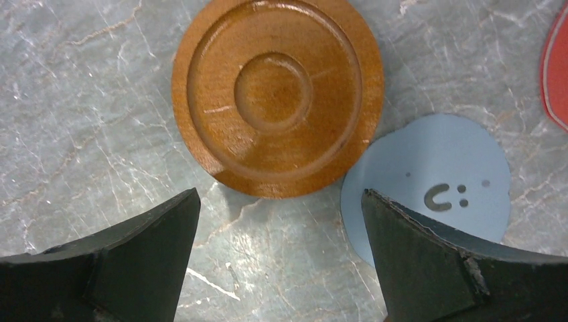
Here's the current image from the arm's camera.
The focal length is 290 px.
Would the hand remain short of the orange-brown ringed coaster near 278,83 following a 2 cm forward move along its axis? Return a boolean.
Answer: true
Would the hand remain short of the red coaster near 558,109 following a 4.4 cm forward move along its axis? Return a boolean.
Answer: false
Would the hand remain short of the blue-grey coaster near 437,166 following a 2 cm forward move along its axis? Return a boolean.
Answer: false
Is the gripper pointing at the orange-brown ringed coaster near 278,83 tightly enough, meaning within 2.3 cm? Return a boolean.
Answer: false
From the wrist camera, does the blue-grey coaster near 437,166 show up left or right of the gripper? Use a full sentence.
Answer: The blue-grey coaster near 437,166 lies to the gripper's right.
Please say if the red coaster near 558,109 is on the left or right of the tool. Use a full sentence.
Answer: Measured against the claw, the red coaster near 558,109 lies right.
